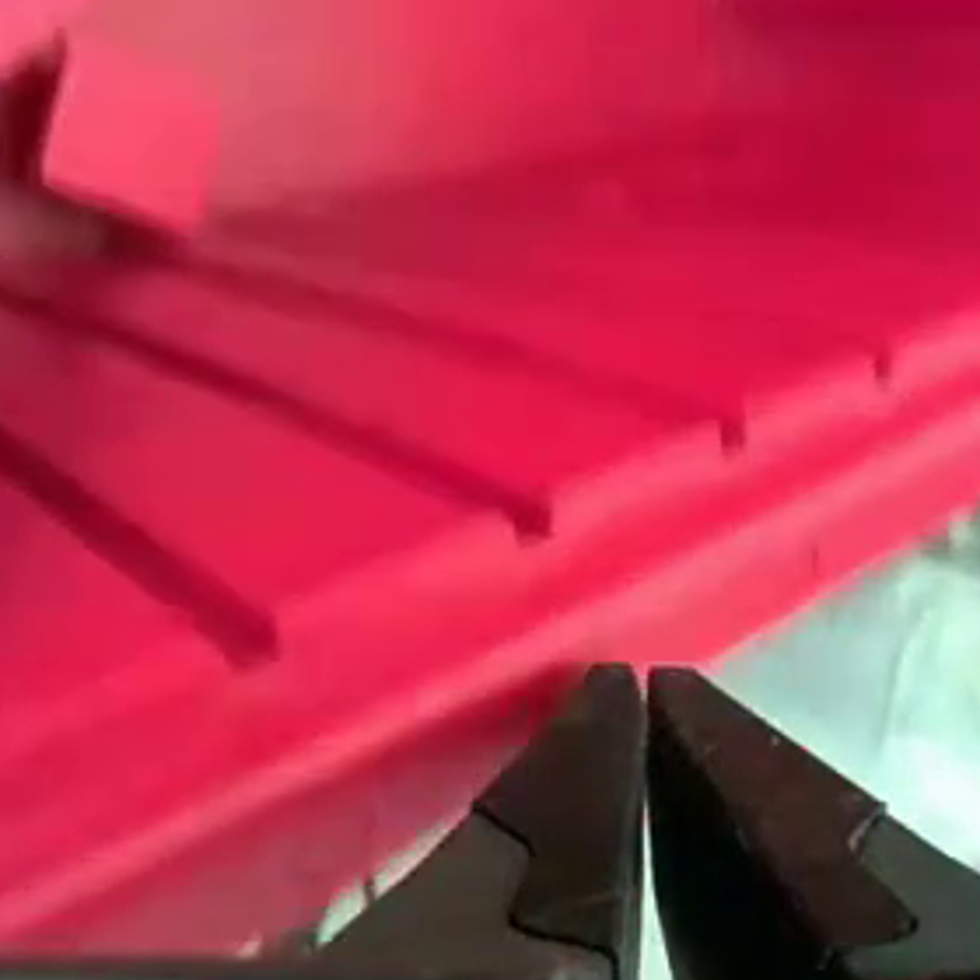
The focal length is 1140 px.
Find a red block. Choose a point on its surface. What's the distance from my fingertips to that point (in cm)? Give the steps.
Where the fingertips would meet: pixel (643, 716), depth ≈ 11.0 cm
Red block: pixel (127, 155), depth ≈ 18.5 cm
Ahead = object depth − fingertip depth = 18.5 − 11.0 = 7.5 cm
Right of the fingertips ≈ -7.7 cm
Down from the fingertips ≈ -7.8 cm
Straight-line distance = √(ahead² + right² + down²) = √(7.5² + (-7.7)² + (-7.8)²) = 13.3 cm
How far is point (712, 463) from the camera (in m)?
0.12
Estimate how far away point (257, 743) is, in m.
0.09
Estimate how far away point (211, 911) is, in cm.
9.2
